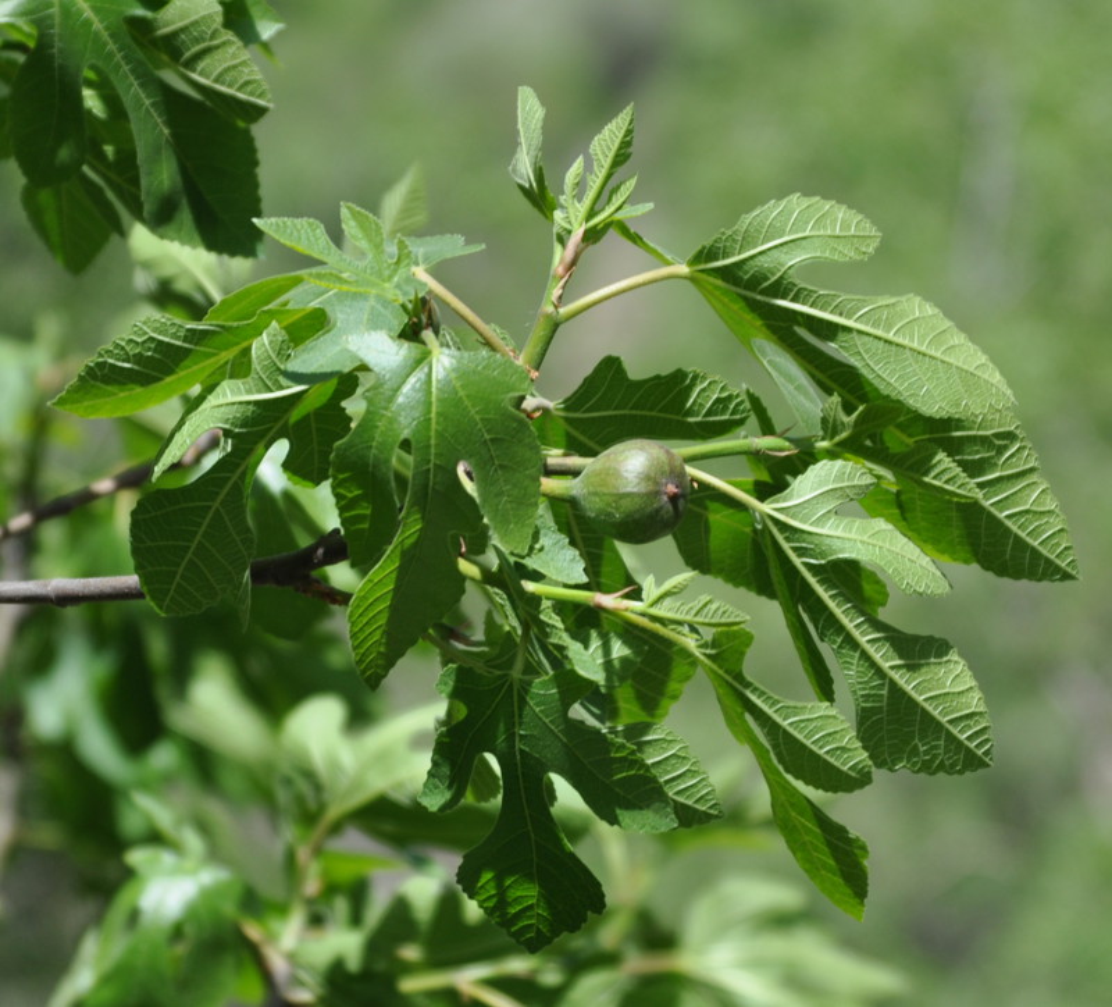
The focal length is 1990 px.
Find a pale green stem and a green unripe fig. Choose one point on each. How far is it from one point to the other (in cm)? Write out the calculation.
Pale green stem: pixel (583, 305), depth ≈ 51.7 cm
Green unripe fig: pixel (633, 491), depth ≈ 48.1 cm
Gap in the image plane ≈ 5.0 cm
Depth gap = 51.7 - 48.1 = 3.6 cm
Straight-line distance = √(gap in the image plane² + depth gap²) = √(5.0² + 3.6²) = 6.2 cm
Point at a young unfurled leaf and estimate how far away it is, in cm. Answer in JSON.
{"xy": [435, 490], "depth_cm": 47.7}
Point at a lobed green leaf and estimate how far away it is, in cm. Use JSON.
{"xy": [841, 320], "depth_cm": 52.5}
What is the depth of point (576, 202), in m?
0.54
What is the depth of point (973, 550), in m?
0.52
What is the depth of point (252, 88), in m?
0.58
